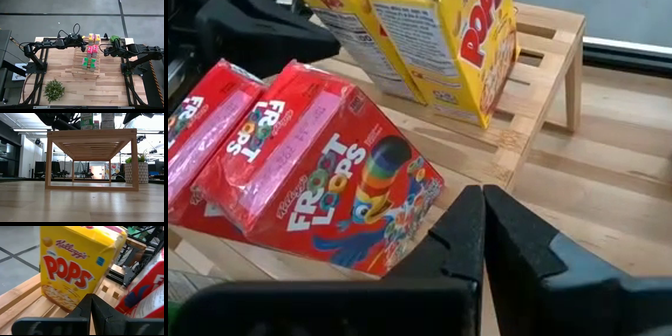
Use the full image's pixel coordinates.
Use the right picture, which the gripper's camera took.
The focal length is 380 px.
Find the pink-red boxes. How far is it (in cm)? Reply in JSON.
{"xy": [302, 168], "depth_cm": 14.9}
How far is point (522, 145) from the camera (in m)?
0.256
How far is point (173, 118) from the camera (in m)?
0.171
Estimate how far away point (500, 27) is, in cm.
24.0
